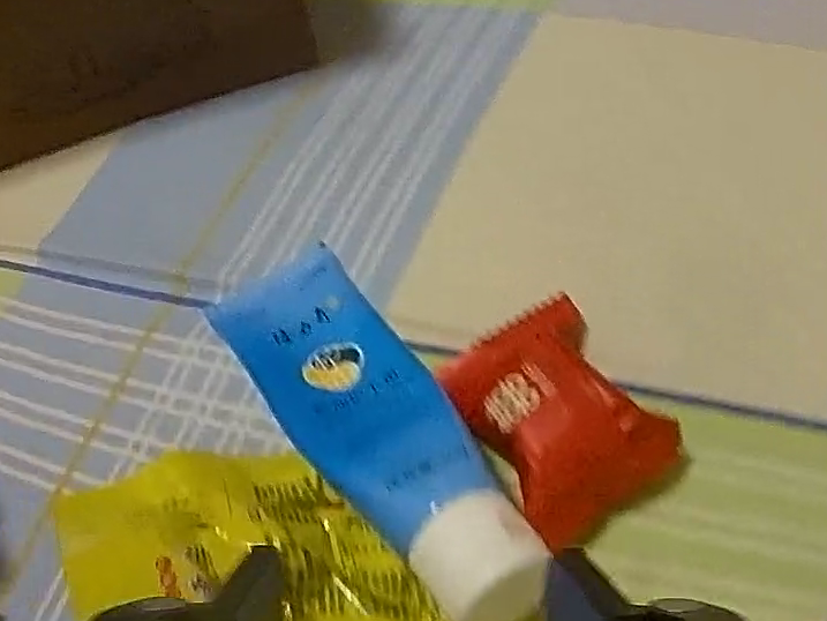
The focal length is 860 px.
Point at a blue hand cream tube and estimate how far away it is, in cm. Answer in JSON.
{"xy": [354, 398], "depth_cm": 23.5}
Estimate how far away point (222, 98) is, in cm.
34.4
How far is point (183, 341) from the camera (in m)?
0.27
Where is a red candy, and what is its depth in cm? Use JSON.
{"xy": [578, 440], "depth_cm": 20.8}
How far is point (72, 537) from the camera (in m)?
0.21
